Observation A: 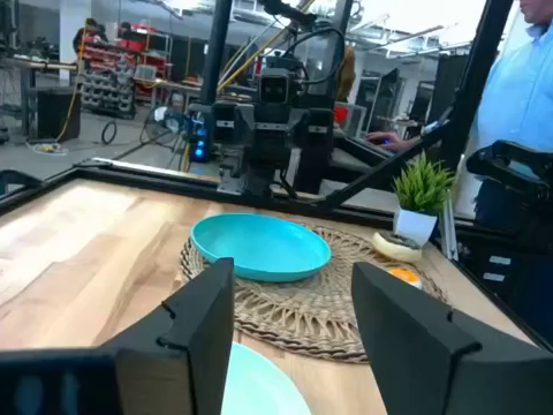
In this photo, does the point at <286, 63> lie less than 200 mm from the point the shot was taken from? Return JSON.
{"result": false}
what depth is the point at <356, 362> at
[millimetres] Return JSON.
{"result_mm": 326}
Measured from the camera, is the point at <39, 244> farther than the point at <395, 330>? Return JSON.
{"result": true}
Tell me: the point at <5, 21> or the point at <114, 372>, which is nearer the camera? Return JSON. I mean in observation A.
{"result": "point at <114, 372>"}
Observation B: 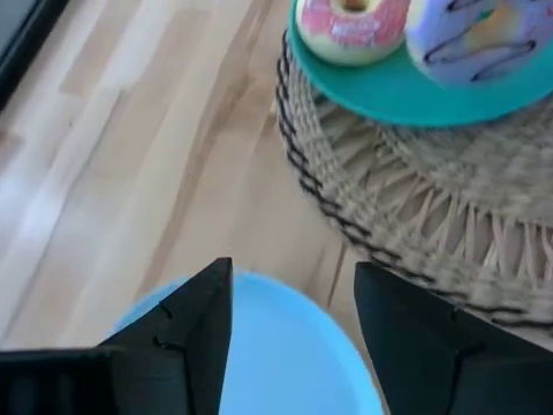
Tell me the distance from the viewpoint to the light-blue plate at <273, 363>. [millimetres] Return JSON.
{"result_mm": 231}
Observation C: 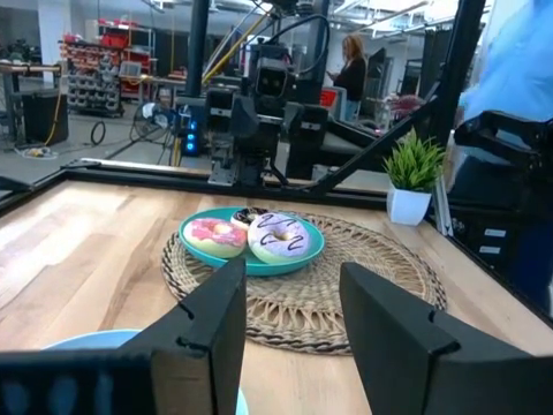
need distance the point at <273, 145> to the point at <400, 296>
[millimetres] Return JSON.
{"result_mm": 514}
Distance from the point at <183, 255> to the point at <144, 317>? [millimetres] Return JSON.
{"result_mm": 108}
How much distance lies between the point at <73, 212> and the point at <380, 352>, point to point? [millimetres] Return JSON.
{"result_mm": 502}
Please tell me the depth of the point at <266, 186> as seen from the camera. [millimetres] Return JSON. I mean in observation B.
{"result_mm": 279}
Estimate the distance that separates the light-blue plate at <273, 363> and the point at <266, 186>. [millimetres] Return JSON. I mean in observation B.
{"result_mm": 123}
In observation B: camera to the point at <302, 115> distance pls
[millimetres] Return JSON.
{"result_mm": 287}
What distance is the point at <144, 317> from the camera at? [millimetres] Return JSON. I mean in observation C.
{"result_mm": 325}
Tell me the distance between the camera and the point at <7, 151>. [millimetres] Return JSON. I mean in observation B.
{"result_mm": 347}
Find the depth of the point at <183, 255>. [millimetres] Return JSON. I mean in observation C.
{"result_mm": 424}
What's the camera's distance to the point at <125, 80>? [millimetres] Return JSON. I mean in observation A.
{"result_mm": 3955}
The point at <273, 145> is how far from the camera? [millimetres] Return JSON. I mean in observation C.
{"result_mm": 583}
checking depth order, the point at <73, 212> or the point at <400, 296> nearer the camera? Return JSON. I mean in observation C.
{"result": "point at <400, 296>"}
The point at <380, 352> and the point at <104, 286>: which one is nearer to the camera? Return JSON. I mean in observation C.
{"result": "point at <380, 352>"}
